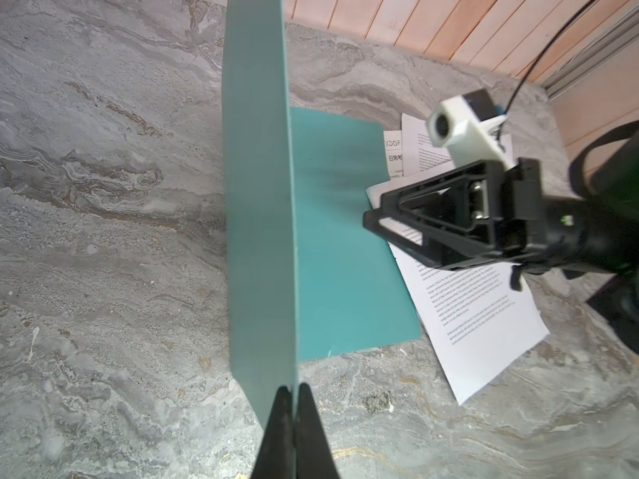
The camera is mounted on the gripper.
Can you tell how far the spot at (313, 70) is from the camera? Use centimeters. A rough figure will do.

44 centimeters

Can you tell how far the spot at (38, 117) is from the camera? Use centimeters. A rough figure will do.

28 centimeters

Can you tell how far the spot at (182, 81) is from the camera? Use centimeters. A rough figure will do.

36 centimeters

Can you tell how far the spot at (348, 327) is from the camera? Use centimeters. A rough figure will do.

34 centimeters

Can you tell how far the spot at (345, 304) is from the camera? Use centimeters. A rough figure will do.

35 centimeters

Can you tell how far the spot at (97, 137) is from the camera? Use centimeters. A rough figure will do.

30 centimeters

